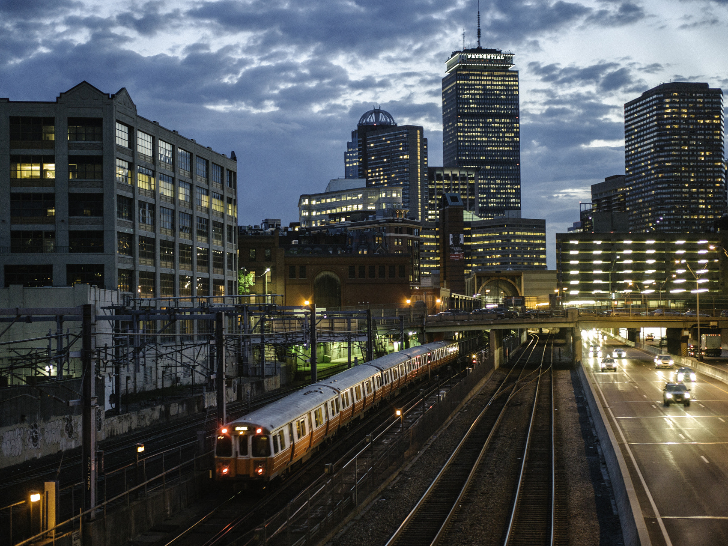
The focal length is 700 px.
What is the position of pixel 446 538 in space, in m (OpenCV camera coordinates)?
(2.40, 7.72, 20.42)

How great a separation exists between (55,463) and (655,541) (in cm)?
2401

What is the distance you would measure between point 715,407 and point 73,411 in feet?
124

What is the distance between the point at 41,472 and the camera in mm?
28123

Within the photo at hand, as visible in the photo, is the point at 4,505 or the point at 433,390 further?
the point at 433,390

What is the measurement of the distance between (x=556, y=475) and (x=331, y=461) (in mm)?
9317

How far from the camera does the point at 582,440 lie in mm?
36313

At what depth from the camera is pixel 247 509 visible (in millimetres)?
23001

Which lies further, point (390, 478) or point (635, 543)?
point (390, 478)

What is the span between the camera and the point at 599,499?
24.9 m

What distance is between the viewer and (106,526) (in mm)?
18958

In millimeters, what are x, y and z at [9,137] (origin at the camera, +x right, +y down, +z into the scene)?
(-31448, -12027, 62521)

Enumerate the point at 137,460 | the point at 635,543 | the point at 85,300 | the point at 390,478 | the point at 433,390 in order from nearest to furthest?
the point at 635,543 → the point at 137,460 → the point at 390,478 → the point at 85,300 → the point at 433,390

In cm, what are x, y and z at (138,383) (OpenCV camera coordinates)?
(-1744, 854, 5433)

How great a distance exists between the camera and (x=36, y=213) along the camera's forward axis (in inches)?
2483

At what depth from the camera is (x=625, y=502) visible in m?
20.6

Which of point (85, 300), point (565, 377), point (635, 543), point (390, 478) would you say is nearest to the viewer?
point (635, 543)

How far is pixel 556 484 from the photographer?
2690cm

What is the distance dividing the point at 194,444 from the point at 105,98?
1702 inches

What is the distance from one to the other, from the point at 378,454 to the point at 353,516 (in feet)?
12.3

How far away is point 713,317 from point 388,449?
64668mm

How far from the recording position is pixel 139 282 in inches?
2649

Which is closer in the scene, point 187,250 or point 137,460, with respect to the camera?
point 137,460
